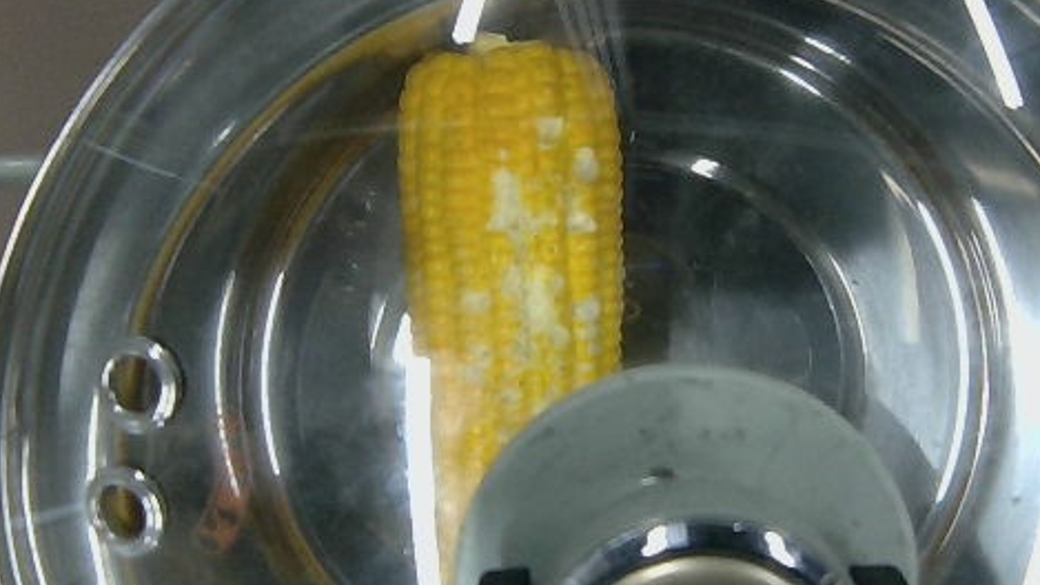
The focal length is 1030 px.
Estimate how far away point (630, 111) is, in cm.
24.7
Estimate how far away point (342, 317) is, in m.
0.241
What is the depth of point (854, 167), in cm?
24.9
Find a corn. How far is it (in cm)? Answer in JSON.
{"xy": [511, 154], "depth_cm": 21.8}
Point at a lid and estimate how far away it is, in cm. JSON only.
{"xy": [950, 187], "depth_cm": 22.9}
